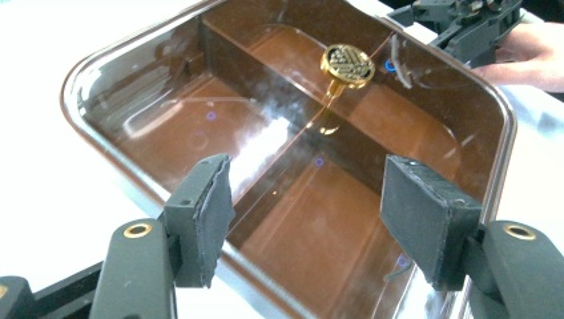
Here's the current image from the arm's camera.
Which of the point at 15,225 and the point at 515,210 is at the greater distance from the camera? the point at 515,210
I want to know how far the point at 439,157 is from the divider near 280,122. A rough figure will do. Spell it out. fifteen centimetres
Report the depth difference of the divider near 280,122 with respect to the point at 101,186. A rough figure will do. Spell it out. five centimetres
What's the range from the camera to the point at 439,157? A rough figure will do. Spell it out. twenty-seven centimetres
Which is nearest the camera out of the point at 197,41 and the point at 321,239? the point at 321,239
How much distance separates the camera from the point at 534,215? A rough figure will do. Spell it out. twenty-seven centimetres
